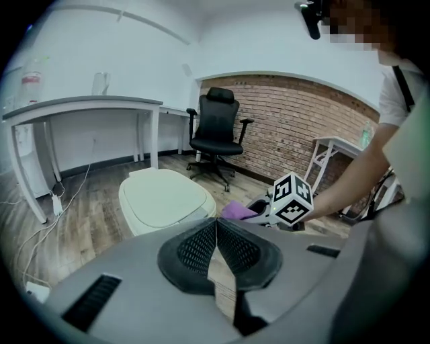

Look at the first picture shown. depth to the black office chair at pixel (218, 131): 1208mm
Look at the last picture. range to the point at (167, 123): 1501mm
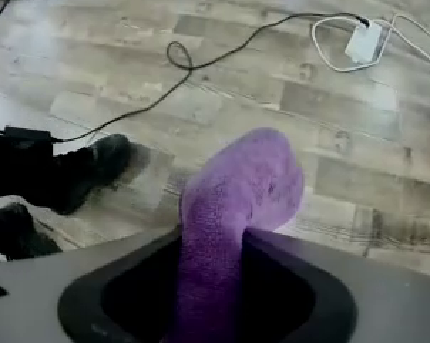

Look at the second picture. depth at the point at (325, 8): 615mm
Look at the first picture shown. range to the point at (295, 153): 1037mm
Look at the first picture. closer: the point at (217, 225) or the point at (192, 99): the point at (217, 225)
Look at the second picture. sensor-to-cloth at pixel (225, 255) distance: 88mm
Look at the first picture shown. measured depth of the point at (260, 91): 1072mm
